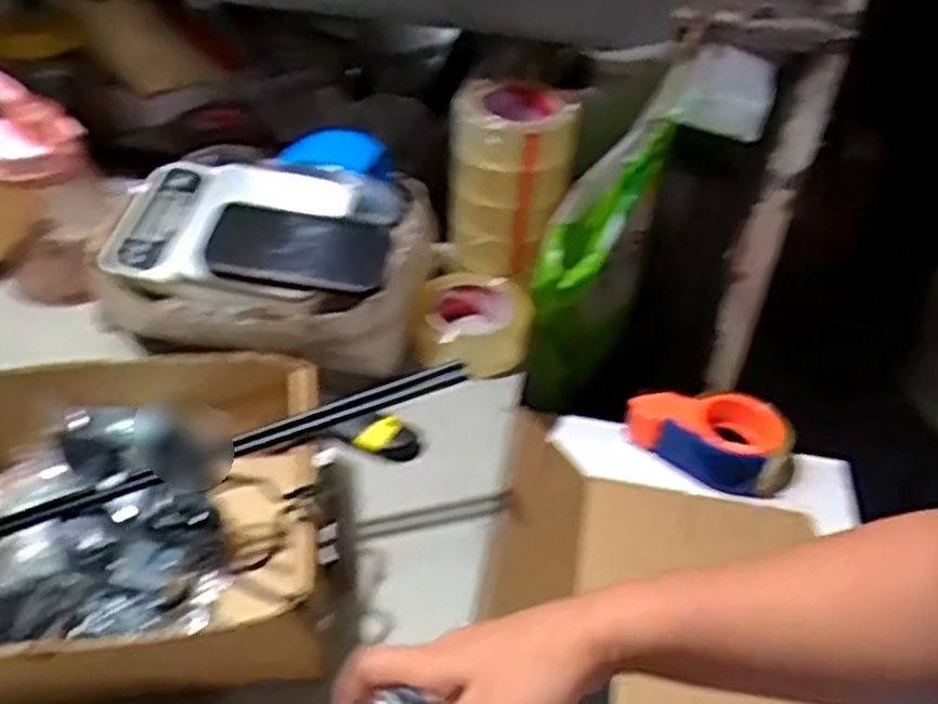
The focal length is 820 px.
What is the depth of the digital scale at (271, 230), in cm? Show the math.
Edge pixels: (113, 228), (390, 236)
Physical size: about 26.1 cm
Size in the image = sqrt((390 - 113)^2 + (236 - 228)^2) = 277 px
Distance from the camera = focal length * physical size / size in the image = 820 * 26.1 / 277 = 77.3 cm
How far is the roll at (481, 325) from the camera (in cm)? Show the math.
Edge pixels: (415, 325), (530, 325)
Physical size: about 11.4 cm
Size in the image = 530 - 415 = 115 px
Distance from the camera = focal length * physical size / size in the image = 820 * 11.4 / 115 = 81.3 cm
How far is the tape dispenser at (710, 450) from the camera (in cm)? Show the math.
Edge pixels: (625, 423), (794, 442)
Physical size: about 16.7 cm
Size in the image = sqrt((794 - 625)^2 + (442 - 423)^2) = 170 px
Distance from the camera = focal length * physical size / size in the image = 820 * 16.7 / 170 = 80.6 cm
